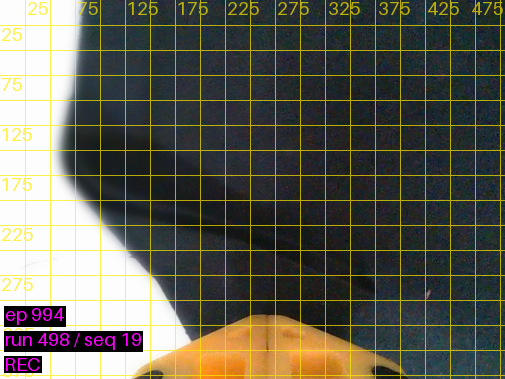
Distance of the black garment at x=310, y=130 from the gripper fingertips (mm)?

56

